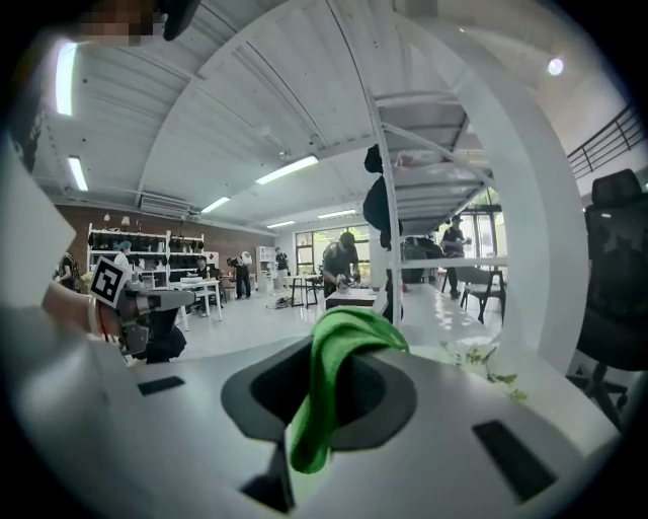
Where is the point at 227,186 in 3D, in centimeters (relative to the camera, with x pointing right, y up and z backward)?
(-225.9, 169.9, -284.6)

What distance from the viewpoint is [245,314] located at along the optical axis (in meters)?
2.920

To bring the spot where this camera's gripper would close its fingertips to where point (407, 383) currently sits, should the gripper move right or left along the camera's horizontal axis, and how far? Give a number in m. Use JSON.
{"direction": "right", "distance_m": 0.040}

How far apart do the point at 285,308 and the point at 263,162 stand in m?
3.073

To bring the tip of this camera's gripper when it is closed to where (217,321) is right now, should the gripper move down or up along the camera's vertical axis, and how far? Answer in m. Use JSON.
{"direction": "down", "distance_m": 1.093}

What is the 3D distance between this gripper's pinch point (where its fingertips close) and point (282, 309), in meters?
3.527

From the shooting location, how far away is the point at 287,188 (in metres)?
3.302

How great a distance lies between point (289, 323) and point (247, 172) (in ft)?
9.805

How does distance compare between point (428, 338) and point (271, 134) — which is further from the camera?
point (271, 134)

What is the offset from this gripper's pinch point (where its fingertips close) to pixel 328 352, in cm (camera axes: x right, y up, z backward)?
(0.7, -0.1, 2.4)

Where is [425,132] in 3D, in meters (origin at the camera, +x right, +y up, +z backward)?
(0.648, 0.861, -0.725)

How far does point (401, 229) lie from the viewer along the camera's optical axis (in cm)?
67.2

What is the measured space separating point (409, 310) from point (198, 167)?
12.560 feet

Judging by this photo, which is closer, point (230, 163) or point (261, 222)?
point (230, 163)

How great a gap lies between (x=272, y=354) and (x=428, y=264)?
63.0 cm

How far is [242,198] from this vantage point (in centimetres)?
348.0

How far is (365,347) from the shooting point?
8.0cm

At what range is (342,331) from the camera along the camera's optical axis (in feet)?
0.305

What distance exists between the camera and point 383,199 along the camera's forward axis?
616 mm

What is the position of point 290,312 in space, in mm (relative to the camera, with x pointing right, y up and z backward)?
(-810, -1084, -3105)

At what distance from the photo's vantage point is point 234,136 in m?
1.632

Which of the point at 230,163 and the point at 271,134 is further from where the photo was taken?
the point at 230,163

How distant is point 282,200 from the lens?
3898 mm

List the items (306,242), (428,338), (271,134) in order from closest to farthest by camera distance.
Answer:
(428,338) < (271,134) < (306,242)

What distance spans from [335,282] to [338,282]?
0.166ft

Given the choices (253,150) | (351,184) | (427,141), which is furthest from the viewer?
(351,184)

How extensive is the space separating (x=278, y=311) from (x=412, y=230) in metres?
2.966
